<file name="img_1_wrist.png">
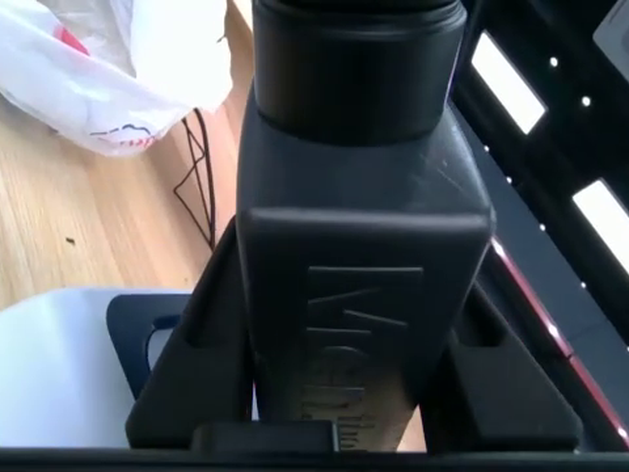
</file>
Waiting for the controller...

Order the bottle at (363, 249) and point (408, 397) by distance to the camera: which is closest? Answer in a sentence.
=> That's the bottle at (363, 249).
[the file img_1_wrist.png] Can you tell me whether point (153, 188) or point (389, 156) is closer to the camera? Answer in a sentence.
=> It looks like point (389, 156) is nearer.
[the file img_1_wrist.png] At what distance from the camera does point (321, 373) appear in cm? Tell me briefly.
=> Estimated at 7.7 centimeters.
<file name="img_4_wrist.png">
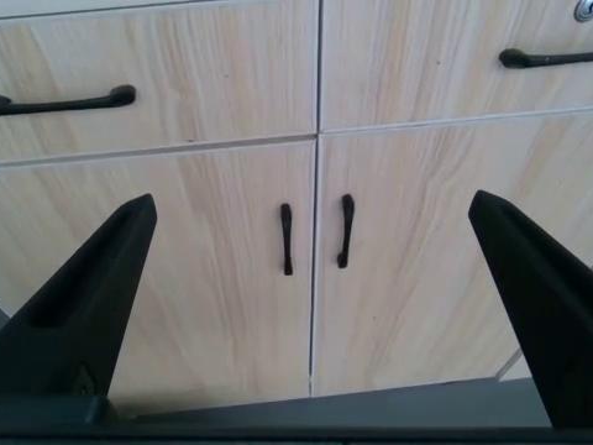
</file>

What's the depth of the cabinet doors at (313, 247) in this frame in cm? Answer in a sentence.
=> I'd estimate 54.5 centimeters.
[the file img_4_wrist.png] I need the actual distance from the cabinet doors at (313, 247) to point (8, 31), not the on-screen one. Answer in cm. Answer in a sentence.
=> The distance is about 39.0 centimeters.
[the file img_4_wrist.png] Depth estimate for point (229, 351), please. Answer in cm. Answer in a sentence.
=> That's 73.6 centimeters.
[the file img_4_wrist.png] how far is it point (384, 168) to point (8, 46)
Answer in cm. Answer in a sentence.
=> It comes to 36.8 centimeters.
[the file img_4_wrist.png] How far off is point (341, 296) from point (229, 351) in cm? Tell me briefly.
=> Estimated: 24.6 centimeters.
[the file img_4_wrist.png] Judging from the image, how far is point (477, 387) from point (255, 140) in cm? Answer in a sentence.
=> My estimate is 82.2 centimeters.
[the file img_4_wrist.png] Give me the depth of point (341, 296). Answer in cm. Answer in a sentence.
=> It's roughly 64.4 centimeters from the lens.
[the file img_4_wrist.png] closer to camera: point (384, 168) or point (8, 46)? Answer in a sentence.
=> Point (8, 46) is closer to the camera.
